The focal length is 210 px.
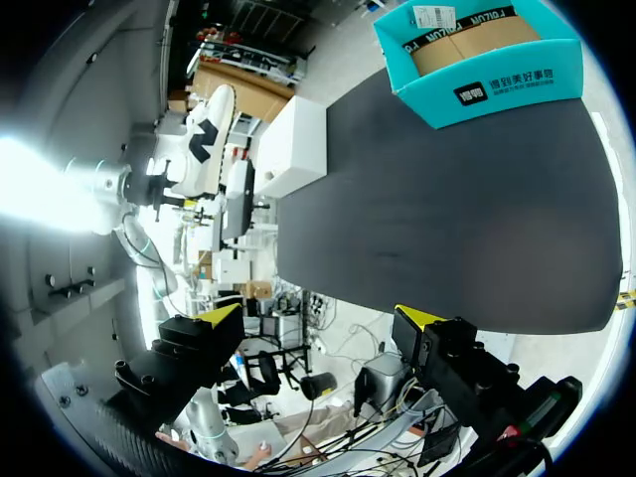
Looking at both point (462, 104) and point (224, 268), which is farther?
point (224, 268)

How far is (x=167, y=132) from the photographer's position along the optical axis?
3.731m

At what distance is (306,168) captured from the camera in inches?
25.78

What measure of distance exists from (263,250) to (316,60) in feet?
10.925

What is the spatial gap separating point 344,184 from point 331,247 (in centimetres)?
20.2

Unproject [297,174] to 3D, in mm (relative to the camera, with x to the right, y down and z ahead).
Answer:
(-75, -205, 695)

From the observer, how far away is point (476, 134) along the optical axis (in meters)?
0.294

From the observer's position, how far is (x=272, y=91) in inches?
115.07

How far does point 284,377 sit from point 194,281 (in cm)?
211.2

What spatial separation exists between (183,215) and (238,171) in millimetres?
647

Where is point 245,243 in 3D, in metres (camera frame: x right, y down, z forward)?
(-1.553, 0.196, 4.259)

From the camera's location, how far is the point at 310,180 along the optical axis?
0.761 m

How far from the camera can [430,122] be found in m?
0.349

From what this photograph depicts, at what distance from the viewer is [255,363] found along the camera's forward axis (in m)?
2.486

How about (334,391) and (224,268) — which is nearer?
(334,391)

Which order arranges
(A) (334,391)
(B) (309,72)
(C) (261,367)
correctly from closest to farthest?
1. (A) (334,391)
2. (C) (261,367)
3. (B) (309,72)

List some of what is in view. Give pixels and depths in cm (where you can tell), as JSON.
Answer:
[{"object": "teal box", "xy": [477, 60]}, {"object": "white shoebox", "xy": [293, 144], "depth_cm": 62.9}]

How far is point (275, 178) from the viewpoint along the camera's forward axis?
731 mm
